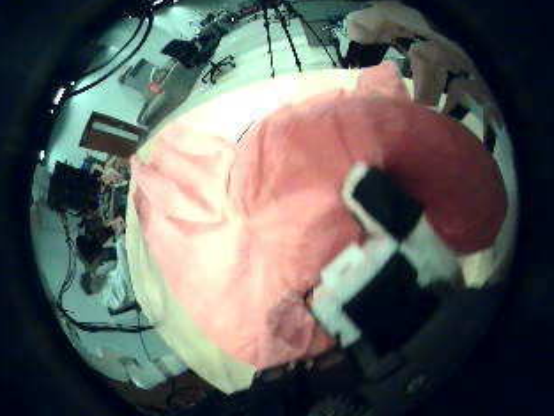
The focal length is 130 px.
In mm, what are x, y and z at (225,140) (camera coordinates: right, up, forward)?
(-65, 85, 150)

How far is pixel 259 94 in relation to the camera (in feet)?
0.45

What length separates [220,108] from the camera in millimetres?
163

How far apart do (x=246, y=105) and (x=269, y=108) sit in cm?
4.0

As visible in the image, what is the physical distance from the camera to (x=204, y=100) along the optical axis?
1447 millimetres

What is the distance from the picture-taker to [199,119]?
0.18 m

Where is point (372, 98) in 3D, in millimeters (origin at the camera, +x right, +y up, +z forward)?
(94, 106, 86)

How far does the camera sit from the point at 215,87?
1393 millimetres

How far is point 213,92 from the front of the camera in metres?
1.39

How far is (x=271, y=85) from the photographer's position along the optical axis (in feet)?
0.43

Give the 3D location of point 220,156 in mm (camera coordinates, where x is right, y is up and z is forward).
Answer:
(-70, 64, 151)

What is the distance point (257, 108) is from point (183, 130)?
7.07 inches

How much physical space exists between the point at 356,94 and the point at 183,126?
0.978ft

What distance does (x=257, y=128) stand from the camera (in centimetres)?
13.2

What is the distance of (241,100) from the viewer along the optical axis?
14.7 centimetres
